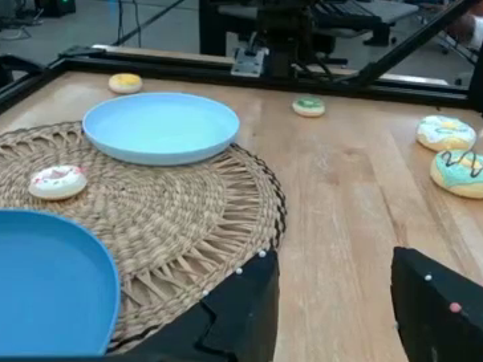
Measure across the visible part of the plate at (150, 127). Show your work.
True size ≈ 17.8 cm
Edges: (84, 129), (238, 129)
Size in pixels = 238 - 84 = 154 px
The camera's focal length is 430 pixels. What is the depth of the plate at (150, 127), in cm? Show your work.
Distance = focal length · true size / size in pixels = 430 · 17.8 / 154 = 49.7 cm
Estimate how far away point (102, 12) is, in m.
4.303
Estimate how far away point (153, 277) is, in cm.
33.0
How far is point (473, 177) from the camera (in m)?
0.484
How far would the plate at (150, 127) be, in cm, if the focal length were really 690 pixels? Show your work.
Distance = focal length · true size / size in pixels = 690 · 17.8 / 154 = 79.8 cm
